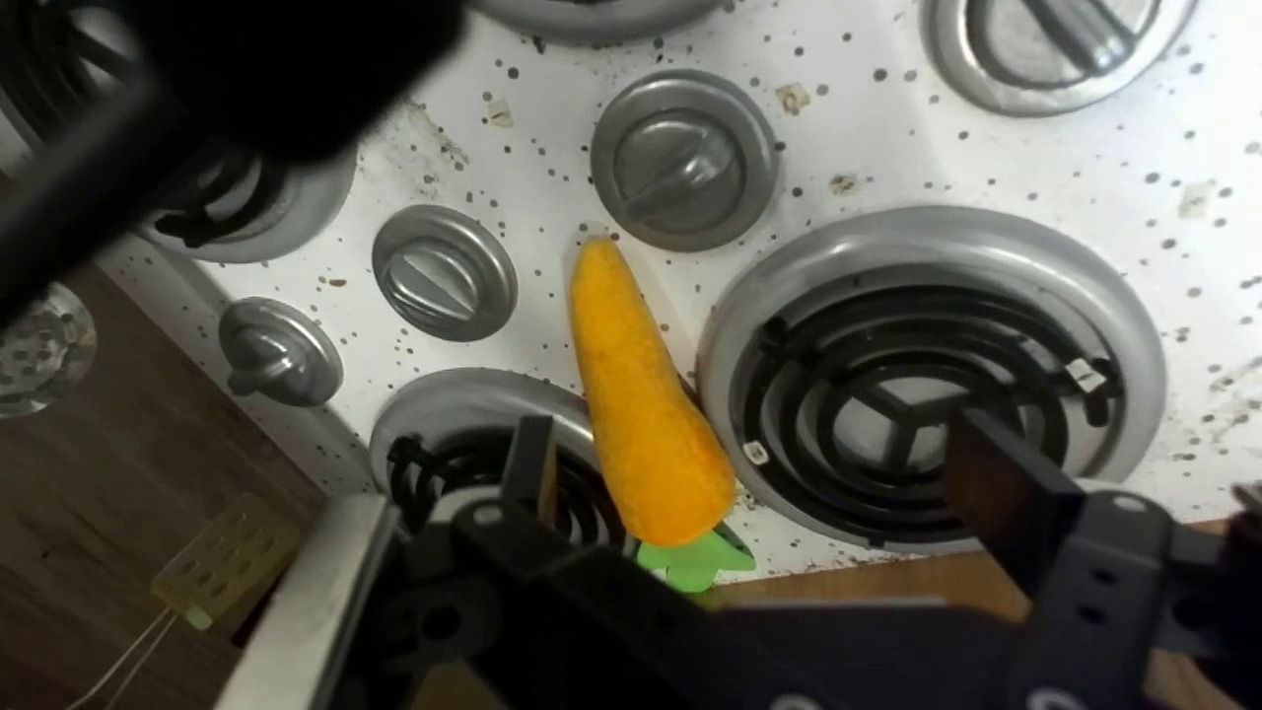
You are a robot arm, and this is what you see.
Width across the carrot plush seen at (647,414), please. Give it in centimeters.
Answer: Around 3.3 cm.
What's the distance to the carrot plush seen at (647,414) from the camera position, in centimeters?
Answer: Around 23.5 cm.
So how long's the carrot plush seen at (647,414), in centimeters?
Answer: Around 9.7 cm.
